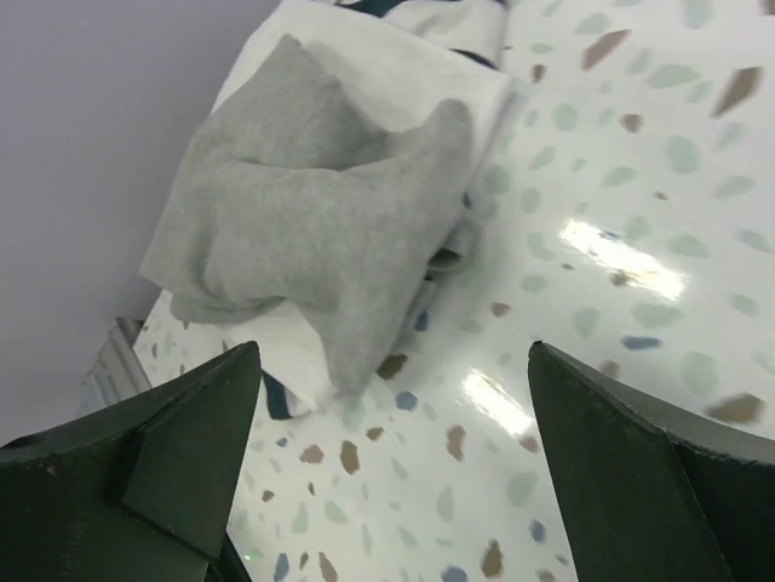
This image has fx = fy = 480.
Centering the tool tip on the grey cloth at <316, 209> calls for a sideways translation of 40mm to the left.
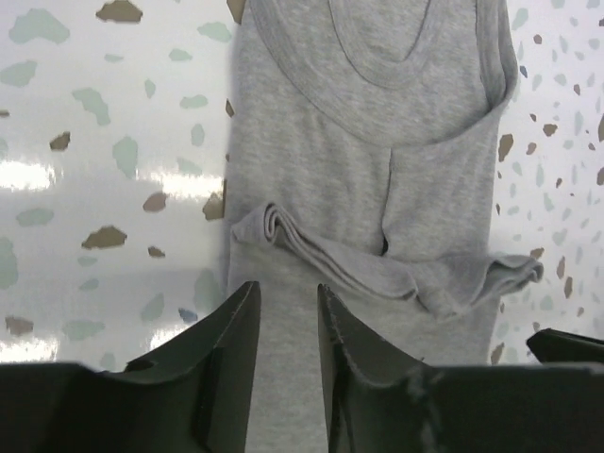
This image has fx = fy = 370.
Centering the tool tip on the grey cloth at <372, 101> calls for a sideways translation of 50mm to the right.
